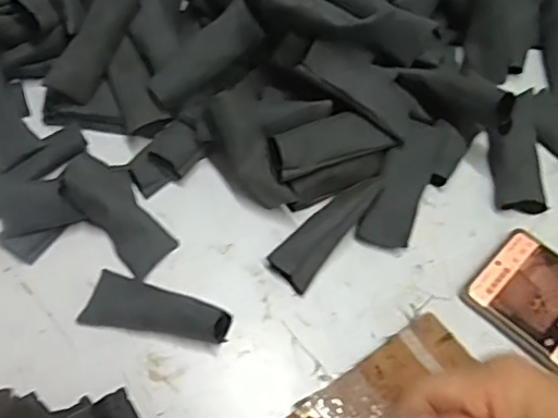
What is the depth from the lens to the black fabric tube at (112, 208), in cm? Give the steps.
Edges: (72, 160), (161, 261)
Actual size parallel to the image plane ≈ 10.6 cm
Size in pixels = √((161 - 72)² + (261 - 160)²) = 135 px
Focal length ≈ 630 px
Distance from the camera = focal length · actual size / size in pixels = 630 · 10.6 / 135 = 49.5 cm
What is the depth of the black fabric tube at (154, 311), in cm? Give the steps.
Edges: (91, 297), (232, 317)
Actual size parallel to the image plane ≈ 10.3 cm
Size in pixels = √((232 - 91)² + (317 - 297)²) = 142 px
Distance from the camera = focal length · actual size / size in pixels = 630 · 10.3 / 142 = 45.7 cm
